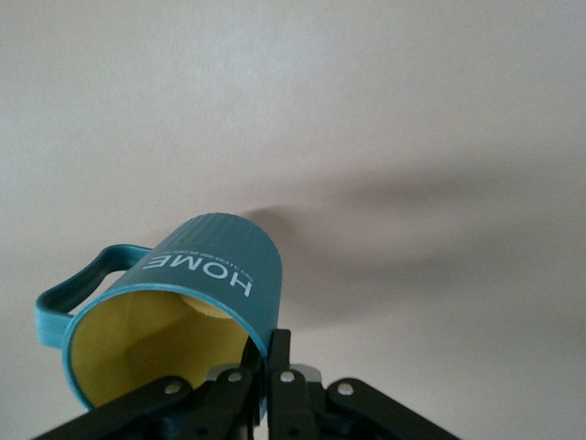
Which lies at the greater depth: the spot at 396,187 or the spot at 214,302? The spot at 396,187, it's more distant.
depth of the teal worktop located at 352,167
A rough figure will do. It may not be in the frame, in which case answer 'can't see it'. can't see it
